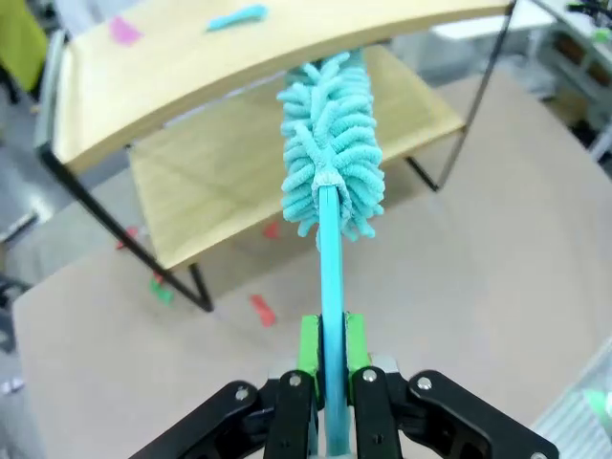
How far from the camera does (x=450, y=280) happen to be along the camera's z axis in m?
0.478

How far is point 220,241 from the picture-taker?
34.7 cm

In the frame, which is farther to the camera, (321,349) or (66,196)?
(66,196)

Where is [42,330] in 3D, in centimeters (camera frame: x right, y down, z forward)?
(-47.6, 16.8, 47.0)

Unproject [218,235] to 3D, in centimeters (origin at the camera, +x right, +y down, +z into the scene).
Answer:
(-9.5, 0.0, 35.0)

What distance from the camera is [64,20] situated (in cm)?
41.0

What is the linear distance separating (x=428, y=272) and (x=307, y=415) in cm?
43.3

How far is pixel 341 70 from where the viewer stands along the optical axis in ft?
0.706

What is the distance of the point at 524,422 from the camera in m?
0.375

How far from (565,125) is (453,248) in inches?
76.40

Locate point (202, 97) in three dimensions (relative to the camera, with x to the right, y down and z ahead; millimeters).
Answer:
(-67, -86, 197)

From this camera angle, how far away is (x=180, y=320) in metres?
0.474

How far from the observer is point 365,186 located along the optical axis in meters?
0.177

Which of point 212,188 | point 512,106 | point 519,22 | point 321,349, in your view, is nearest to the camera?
point 321,349

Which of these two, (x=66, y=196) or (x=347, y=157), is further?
(x=66, y=196)

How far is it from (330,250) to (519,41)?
2.066 m

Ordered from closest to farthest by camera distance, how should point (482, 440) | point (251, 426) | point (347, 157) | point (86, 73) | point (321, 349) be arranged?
point (482, 440), point (251, 426), point (321, 349), point (347, 157), point (86, 73)

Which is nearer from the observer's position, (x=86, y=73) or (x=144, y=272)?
(x=86, y=73)

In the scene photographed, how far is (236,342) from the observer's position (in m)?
0.457

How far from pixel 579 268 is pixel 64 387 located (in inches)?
34.76

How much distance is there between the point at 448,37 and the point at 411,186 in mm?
516

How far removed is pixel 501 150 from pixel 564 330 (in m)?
0.347

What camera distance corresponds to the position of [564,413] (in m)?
0.483
